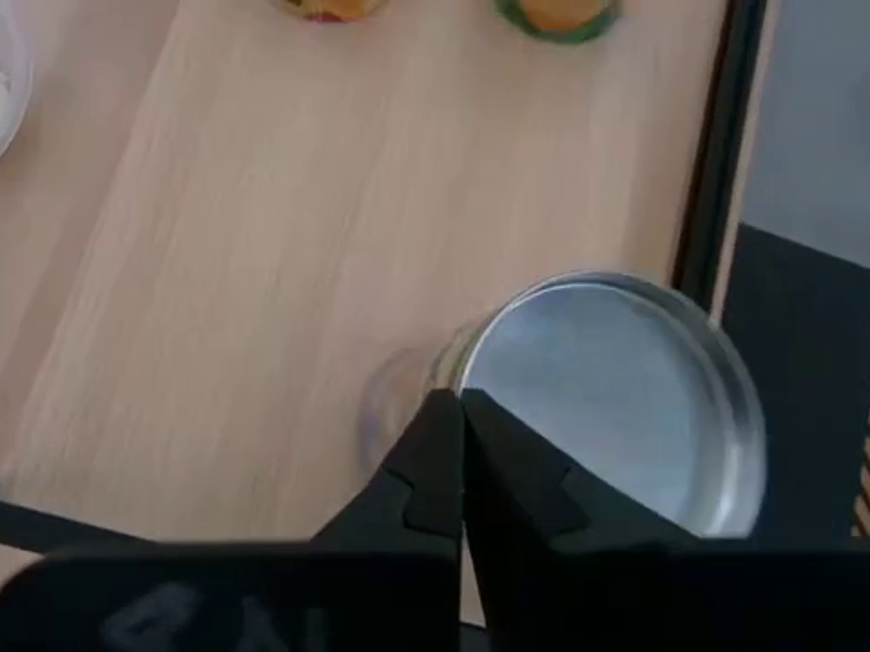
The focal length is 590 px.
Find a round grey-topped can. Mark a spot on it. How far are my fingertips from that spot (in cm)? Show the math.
Where the fingertips would meet: at (451, 424), depth ≈ 10.9 cm
Round grey-topped can: at (600, 355), depth ≈ 12.6 cm
Ahead = object depth - fingertip depth = 12.6 - 10.9 = 1.7 cm
Right of the fingertips ≈ 3.4 cm
Down from the fingertips ≈ -1.2 cm
Distance = √(ahead² + right² + down²) = √(1.7² + 3.4² + (-1.2)²) = 4.0 cm
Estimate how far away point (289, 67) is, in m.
0.23
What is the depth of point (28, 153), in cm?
36.7
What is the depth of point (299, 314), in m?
0.22
